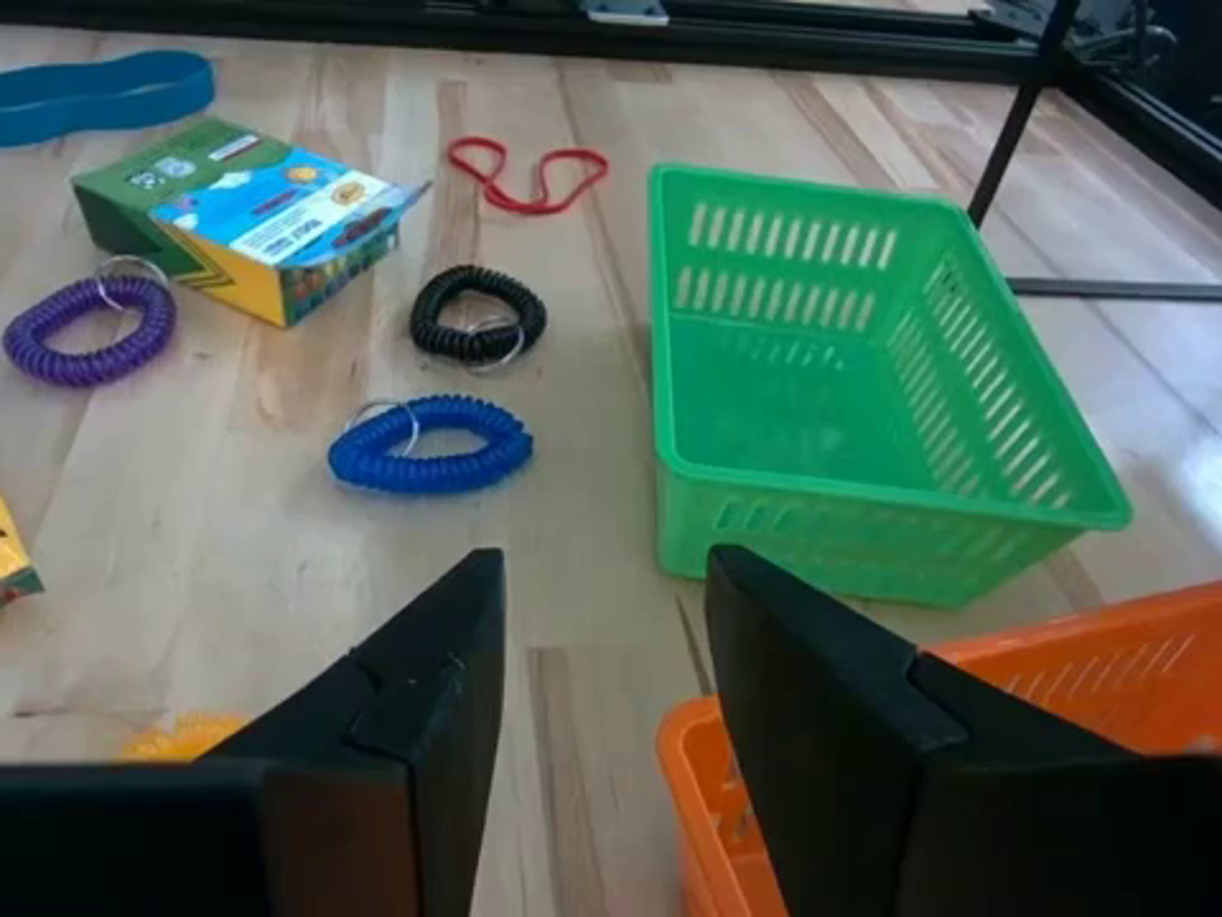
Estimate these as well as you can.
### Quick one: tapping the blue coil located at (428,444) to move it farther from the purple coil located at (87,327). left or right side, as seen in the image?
left

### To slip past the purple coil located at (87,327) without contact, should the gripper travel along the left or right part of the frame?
right

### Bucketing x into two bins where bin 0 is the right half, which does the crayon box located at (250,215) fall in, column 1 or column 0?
column 1

